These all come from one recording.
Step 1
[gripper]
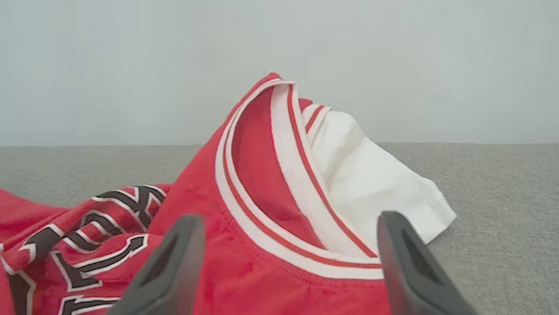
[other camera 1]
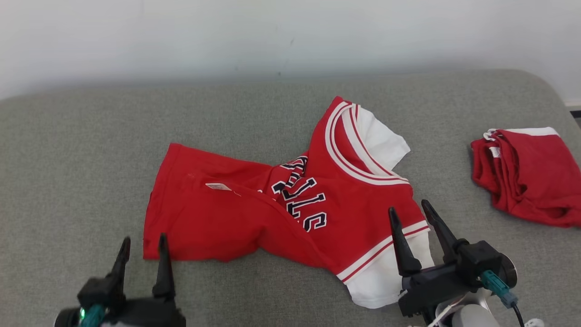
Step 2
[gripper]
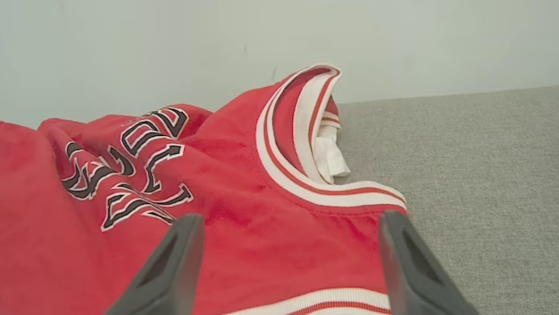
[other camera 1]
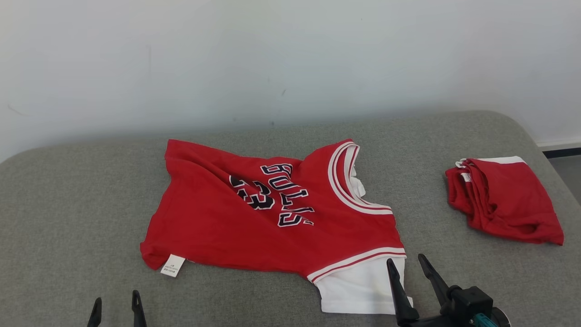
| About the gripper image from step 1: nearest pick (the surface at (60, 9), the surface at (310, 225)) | The surface at (310, 225). |
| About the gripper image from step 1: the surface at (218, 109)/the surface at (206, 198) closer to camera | The surface at (206, 198). |
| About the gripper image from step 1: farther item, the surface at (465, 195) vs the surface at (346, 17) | The surface at (346, 17). |
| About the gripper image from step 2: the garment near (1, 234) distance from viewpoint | 29.8 centimetres. |
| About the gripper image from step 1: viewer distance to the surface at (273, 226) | 23.8 centimetres. |
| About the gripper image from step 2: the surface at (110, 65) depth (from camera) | 66.8 centimetres. |
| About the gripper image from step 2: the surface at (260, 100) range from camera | 35.3 centimetres. |
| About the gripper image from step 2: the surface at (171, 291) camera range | 8.6 centimetres. |
